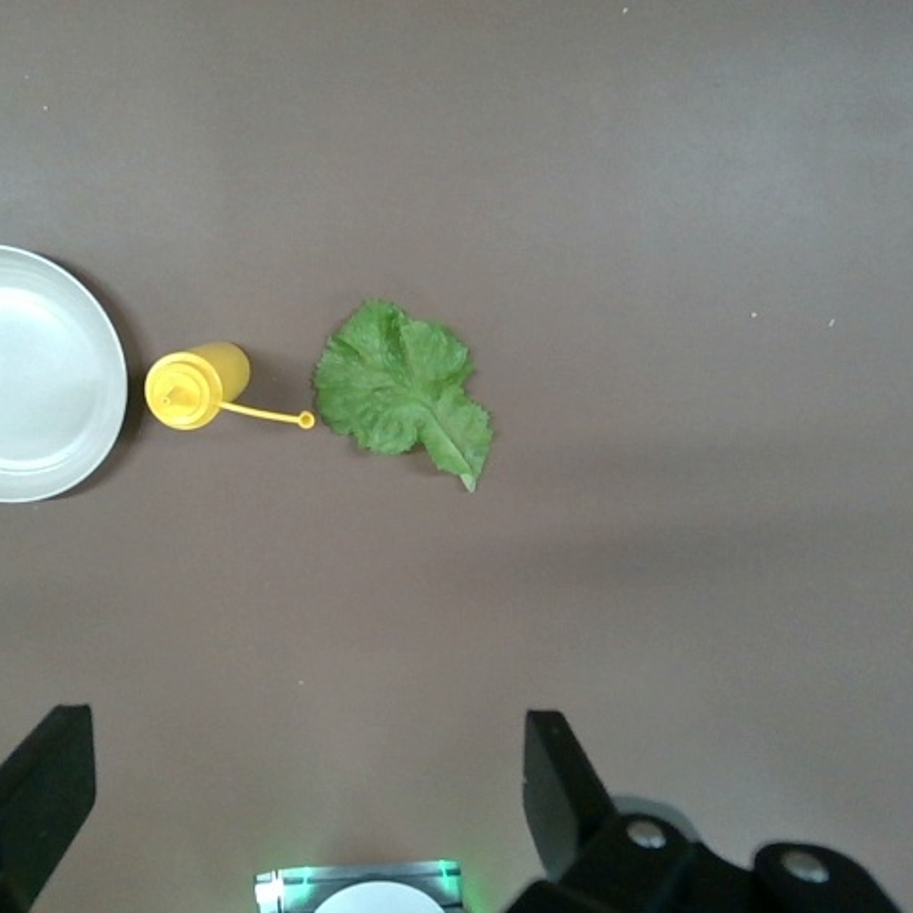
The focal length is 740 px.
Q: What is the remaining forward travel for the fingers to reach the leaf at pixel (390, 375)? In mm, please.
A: Approximately 426 millimetres
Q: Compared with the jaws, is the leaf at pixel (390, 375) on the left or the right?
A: Right
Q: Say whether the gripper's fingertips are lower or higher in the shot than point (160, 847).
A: Higher
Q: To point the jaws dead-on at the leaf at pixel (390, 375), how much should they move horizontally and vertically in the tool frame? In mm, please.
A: 36 millimetres right, then 77 millimetres up
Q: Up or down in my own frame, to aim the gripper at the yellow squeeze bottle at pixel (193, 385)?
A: Up
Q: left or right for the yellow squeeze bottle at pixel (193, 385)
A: Left
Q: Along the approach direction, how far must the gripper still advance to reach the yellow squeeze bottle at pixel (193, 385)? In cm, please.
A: Approximately 28.5 centimetres
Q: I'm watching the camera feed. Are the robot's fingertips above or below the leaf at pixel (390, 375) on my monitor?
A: Below
